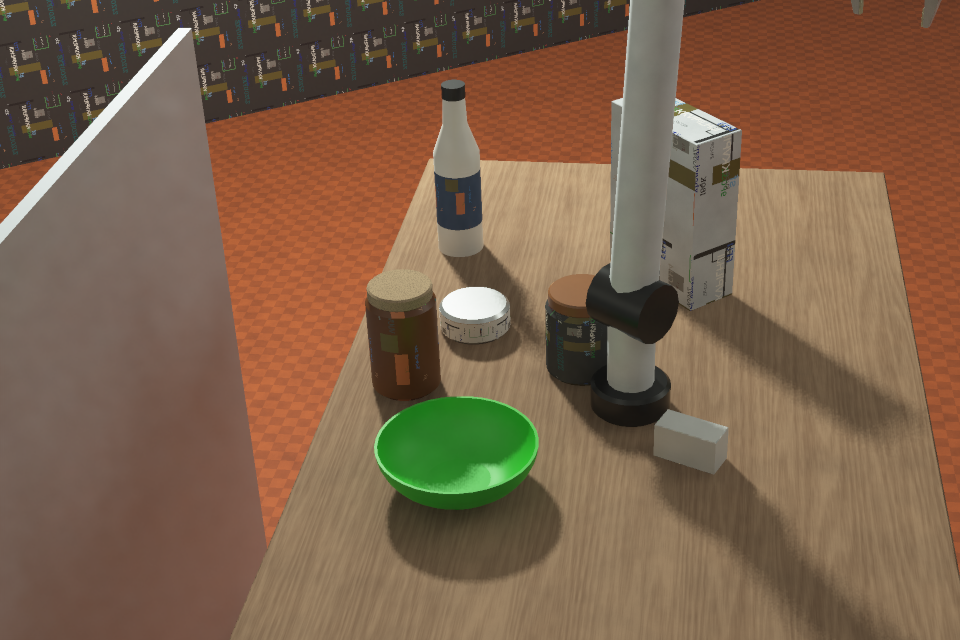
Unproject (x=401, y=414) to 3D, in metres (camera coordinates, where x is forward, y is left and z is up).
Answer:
(1.554, 0.083, -0.100)

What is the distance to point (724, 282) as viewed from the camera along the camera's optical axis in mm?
1816

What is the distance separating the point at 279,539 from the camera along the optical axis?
4.798 ft

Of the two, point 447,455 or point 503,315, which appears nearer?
point 447,455

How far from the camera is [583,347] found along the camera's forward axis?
1.64m

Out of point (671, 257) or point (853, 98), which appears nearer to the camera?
point (671, 257)

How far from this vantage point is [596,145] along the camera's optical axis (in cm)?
419.0

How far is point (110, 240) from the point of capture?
6.253ft

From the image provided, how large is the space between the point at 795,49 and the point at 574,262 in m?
3.08

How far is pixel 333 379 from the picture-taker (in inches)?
126.45

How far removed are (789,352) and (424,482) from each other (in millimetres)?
478

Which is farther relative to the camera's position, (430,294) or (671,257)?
(671,257)

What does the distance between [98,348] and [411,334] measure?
49.5 cm

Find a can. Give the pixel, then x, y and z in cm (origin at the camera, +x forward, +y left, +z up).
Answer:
[474, 315], at (174.7, 0.7, 0.5)

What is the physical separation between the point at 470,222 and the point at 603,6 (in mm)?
3126

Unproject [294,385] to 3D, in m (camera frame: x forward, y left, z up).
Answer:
(3.197, 0.402, -0.142)

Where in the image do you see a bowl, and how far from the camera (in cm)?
(456,451), 156.7 cm

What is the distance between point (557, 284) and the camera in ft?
5.45

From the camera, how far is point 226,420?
7.919 ft
